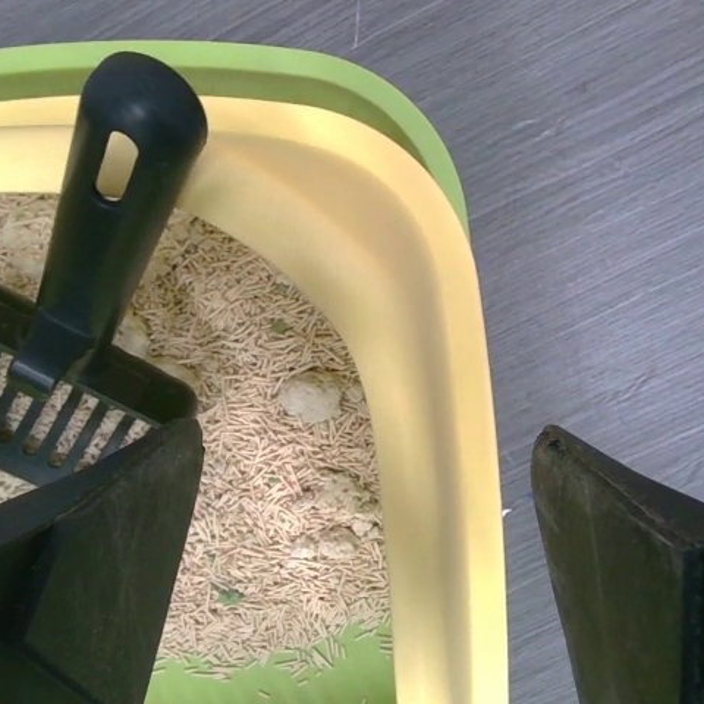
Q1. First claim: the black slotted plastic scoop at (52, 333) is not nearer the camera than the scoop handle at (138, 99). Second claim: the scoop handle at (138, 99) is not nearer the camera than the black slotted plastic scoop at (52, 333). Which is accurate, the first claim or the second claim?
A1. The first claim

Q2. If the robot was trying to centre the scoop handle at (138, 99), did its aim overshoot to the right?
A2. Yes

